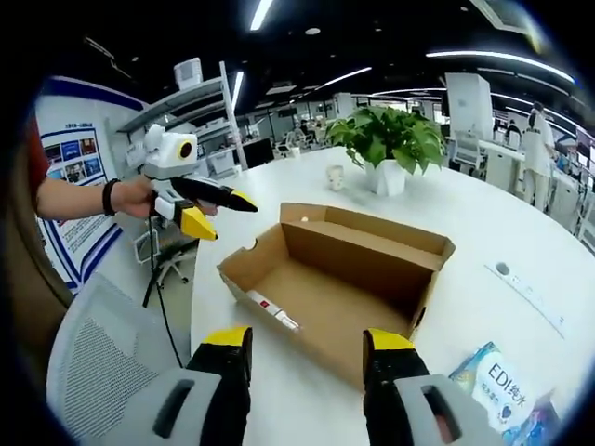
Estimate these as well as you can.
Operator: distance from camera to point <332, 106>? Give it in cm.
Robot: 523 centimetres
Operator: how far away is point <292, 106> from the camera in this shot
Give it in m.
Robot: 5.13 metres
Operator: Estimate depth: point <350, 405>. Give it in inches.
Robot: 7 inches
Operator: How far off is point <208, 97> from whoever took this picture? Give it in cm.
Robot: 184 centimetres
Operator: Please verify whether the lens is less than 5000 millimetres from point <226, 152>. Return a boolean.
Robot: true
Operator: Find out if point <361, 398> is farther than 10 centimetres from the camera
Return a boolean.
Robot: true
